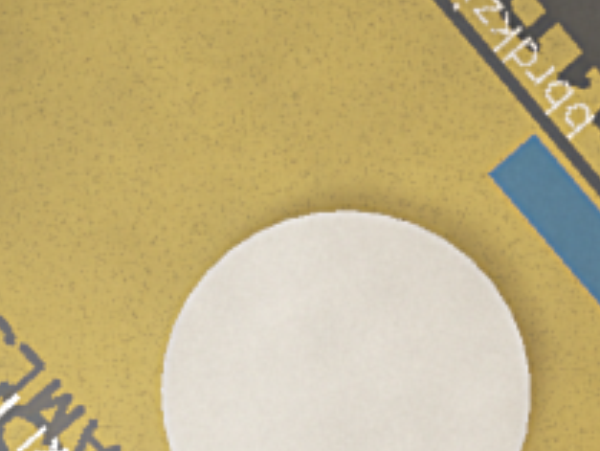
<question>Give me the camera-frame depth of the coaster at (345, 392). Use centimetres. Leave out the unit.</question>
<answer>29.0</answer>
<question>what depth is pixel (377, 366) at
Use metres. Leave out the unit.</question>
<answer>0.288</answer>
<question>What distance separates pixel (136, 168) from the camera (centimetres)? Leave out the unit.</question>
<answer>30.1</answer>
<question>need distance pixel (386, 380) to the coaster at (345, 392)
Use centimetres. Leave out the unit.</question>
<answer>1.2</answer>
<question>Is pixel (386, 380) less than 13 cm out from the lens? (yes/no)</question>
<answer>no</answer>
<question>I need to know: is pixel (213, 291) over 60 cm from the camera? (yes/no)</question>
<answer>no</answer>
